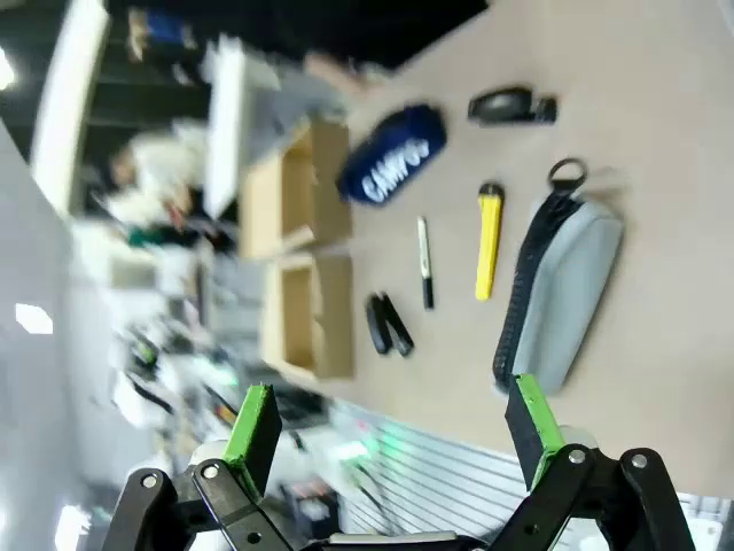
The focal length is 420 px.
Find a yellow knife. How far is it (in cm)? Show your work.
Position in the image: (489, 239)
Endpoints: (487, 299), (492, 182)
Size in pixels = √((492 − 487)² + (299 − 182)²) = 117 px
Physical size ≈ 14.6 cm
Depth = focal length × physical size ÷ size in pixels = 420 × 14.6 ÷ 117 = 52.4 cm
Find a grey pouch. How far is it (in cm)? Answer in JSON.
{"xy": [562, 293], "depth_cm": 36.1}
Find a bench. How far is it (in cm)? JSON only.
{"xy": [665, 172], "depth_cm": 30.9}
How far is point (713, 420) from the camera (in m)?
0.260
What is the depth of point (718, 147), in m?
0.259
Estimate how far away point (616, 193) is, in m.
0.358
